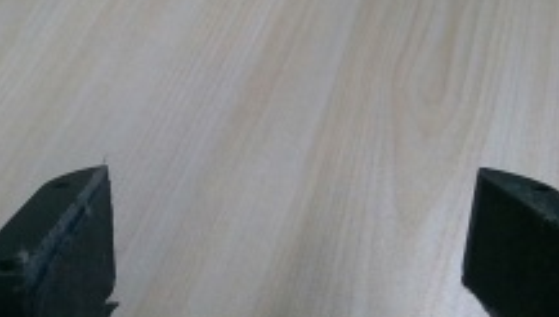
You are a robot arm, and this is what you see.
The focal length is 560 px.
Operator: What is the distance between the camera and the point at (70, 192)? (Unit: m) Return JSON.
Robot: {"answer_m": 0.087}
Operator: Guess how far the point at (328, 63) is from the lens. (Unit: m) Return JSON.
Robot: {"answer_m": 0.211}
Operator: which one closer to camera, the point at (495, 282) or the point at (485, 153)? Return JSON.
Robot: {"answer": "point at (495, 282)"}
